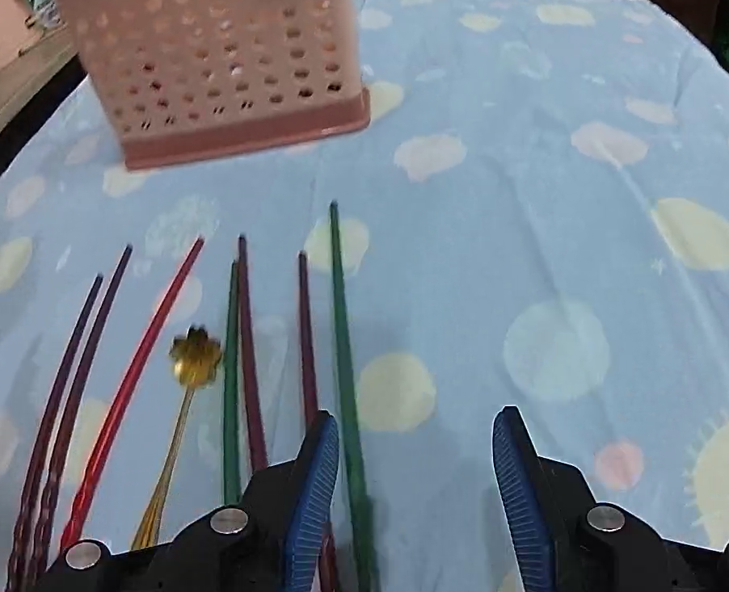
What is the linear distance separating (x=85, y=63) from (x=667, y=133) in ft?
1.266

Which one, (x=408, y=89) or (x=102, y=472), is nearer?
(x=102, y=472)

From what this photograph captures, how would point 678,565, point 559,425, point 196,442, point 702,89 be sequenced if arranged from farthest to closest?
point 702,89 → point 196,442 → point 559,425 → point 678,565

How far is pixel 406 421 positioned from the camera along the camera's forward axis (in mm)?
191

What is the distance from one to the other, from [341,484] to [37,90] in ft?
1.876

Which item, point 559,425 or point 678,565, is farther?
point 559,425

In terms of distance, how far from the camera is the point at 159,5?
23.6cm

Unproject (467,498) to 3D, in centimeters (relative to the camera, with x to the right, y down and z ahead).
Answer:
(3.6, 7.3, 16.8)

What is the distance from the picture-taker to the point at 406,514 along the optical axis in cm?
16.8

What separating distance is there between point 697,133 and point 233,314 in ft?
1.021

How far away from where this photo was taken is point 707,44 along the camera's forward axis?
0.645 metres

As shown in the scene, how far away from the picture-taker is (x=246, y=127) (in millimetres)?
308

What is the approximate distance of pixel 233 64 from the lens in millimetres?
275

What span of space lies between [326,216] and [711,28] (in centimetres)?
81.6

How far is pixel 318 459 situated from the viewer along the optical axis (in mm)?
100

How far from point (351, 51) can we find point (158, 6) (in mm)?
121

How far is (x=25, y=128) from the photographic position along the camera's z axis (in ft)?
1.521

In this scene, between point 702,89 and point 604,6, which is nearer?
point 702,89

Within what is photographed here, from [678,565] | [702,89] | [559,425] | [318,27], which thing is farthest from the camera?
[702,89]

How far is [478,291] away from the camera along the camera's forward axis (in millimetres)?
221

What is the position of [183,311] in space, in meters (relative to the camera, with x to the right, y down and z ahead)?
(-0.093, 0.008, 0.245)

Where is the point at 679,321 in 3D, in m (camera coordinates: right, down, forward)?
(0.140, 0.011, 0.192)

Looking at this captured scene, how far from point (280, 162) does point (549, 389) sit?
0.210m
